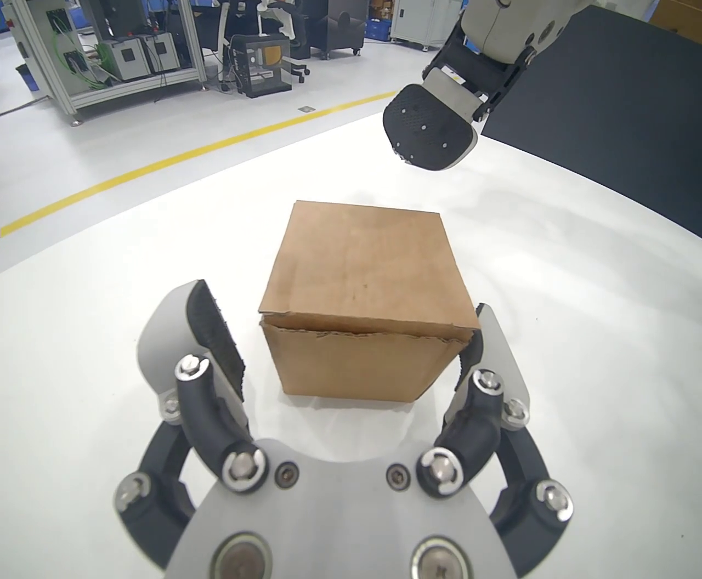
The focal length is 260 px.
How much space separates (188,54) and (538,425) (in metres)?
3.44

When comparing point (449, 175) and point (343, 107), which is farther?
point (343, 107)

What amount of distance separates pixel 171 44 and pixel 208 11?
45.0cm

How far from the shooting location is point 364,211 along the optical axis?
0.14 meters

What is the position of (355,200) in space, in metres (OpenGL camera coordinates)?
(0.015, 0.102, -0.289)

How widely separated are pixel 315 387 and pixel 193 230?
0.646 feet

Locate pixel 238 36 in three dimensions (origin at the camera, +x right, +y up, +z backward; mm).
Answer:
(-881, 2166, -2063)

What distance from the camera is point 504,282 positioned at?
8.99 inches

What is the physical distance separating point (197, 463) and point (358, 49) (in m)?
5.20

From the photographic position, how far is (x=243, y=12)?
2.17m

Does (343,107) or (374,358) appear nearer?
(374,358)

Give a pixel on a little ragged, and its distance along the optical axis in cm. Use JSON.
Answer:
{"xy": [364, 299], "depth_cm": 9.9}

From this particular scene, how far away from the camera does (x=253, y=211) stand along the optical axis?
0.878 ft

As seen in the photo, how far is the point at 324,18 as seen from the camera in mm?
3146

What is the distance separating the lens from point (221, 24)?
210.8 centimetres

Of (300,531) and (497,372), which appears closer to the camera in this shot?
(300,531)

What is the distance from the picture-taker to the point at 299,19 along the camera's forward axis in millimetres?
2438

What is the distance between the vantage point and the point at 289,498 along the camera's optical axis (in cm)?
5.5
